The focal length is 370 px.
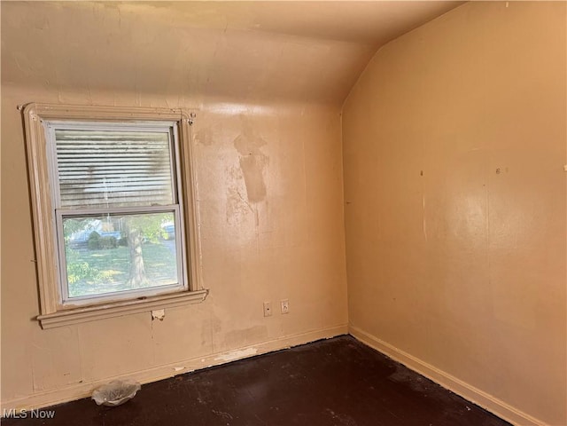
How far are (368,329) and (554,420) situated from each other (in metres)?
1.39

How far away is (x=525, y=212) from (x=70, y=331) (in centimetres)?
272

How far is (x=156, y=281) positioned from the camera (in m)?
2.65

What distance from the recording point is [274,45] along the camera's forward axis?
2.44 m

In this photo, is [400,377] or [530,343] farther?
[400,377]

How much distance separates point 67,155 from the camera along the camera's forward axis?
2383 mm

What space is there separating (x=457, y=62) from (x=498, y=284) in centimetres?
127

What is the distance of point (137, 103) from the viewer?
2488 millimetres

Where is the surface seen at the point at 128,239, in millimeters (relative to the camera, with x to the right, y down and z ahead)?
(-1059, 179, 2557)

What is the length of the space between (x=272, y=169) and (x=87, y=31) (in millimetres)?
1471

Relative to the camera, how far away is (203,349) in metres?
2.73

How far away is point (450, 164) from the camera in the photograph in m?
2.24

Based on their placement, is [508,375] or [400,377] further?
[400,377]

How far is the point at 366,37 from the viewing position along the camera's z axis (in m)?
2.51

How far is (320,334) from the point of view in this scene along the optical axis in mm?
3166

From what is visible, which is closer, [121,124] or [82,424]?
[82,424]

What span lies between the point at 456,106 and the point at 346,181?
1.13 m

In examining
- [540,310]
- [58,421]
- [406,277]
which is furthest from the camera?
[406,277]

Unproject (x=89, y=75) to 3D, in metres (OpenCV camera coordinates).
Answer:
(-1.18, -0.83, 2.26)

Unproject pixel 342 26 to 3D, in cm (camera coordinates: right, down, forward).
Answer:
(36, -115, 230)

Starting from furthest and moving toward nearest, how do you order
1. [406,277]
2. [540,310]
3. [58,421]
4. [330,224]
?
[330,224] → [406,277] → [58,421] → [540,310]

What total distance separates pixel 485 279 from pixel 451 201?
0.48m

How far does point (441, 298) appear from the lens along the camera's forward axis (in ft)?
7.73
